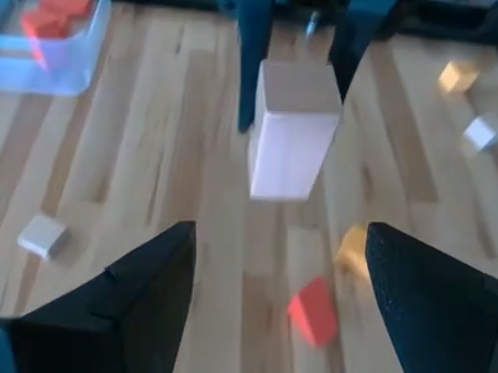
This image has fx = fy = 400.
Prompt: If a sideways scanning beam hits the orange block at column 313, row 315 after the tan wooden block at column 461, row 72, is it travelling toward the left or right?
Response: Left

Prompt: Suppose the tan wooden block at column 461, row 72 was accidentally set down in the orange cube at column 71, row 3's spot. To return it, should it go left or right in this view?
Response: Right

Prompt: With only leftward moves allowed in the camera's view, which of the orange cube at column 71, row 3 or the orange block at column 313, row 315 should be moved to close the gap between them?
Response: The orange block

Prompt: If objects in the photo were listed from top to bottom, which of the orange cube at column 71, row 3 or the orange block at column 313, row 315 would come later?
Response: The orange block

